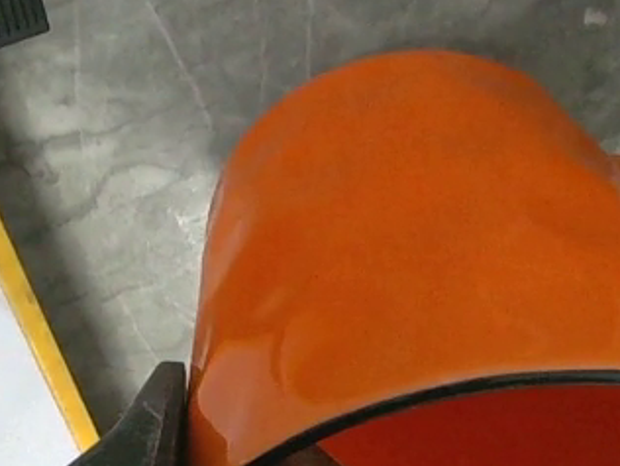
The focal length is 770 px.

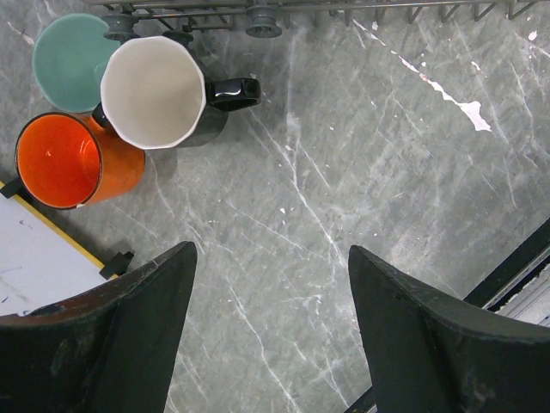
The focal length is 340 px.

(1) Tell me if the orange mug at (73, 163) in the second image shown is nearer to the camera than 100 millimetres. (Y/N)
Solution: N.
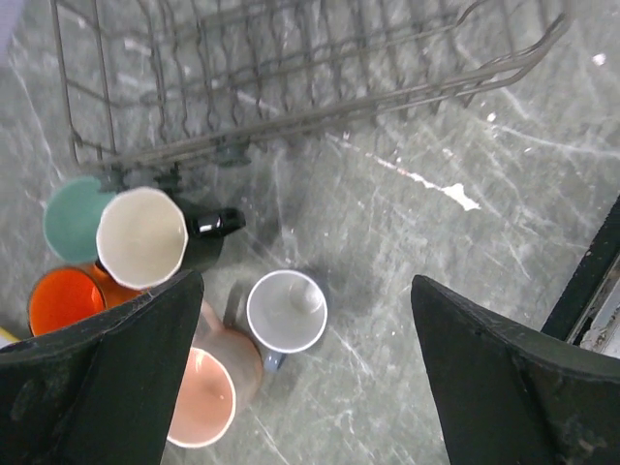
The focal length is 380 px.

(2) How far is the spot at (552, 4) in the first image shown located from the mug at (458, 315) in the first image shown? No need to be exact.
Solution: Approximately 93 millimetres.
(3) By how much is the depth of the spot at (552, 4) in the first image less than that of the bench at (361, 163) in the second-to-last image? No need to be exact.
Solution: 188 millimetres.
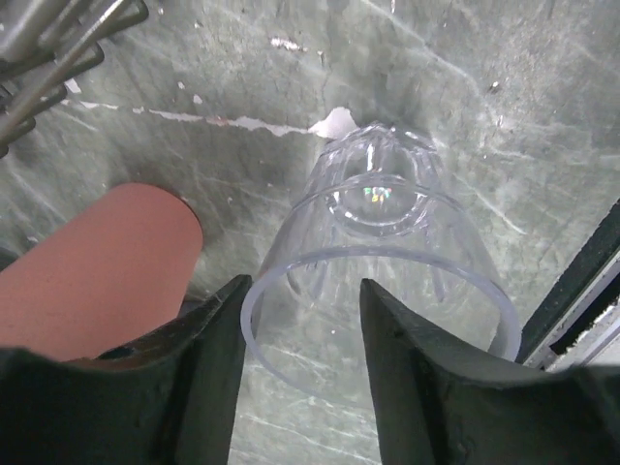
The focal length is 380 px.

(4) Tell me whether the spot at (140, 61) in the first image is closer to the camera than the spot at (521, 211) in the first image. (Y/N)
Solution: N.
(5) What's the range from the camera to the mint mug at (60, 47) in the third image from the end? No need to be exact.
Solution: Approximately 327 millimetres.
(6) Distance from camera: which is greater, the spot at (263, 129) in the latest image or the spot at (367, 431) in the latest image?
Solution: The spot at (367, 431) in the latest image.
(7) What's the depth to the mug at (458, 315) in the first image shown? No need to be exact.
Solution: Approximately 92 millimetres.
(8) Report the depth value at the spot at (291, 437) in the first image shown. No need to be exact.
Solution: Approximately 89 millimetres.
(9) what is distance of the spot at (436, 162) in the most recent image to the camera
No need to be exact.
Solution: Approximately 169 millimetres.
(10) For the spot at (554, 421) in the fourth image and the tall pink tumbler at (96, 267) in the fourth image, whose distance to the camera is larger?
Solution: The tall pink tumbler at (96, 267) in the fourth image.
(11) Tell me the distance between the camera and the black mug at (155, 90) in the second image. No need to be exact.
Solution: Approximately 293 millimetres.
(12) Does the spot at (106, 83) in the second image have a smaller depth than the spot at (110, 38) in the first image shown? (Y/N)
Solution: N.
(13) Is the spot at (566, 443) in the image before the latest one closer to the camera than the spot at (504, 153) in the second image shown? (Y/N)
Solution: Y.
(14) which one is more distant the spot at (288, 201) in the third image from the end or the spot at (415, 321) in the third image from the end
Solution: The spot at (288, 201) in the third image from the end.
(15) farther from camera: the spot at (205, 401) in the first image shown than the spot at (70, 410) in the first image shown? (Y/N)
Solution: N.
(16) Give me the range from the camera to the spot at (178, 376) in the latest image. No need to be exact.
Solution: Approximately 72 millimetres.
